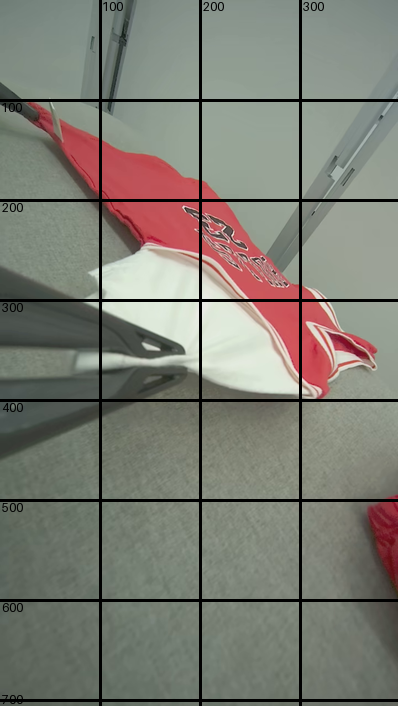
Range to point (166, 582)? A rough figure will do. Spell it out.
Four inches
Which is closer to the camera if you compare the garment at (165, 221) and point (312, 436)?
Point (312, 436)
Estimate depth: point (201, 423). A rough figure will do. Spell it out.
Six inches
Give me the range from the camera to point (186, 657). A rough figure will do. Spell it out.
Four inches
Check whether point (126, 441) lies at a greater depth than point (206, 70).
No
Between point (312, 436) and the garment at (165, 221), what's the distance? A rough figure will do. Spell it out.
Nine inches
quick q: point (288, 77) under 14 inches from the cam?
No
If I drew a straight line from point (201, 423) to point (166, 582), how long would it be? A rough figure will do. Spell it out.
Three inches
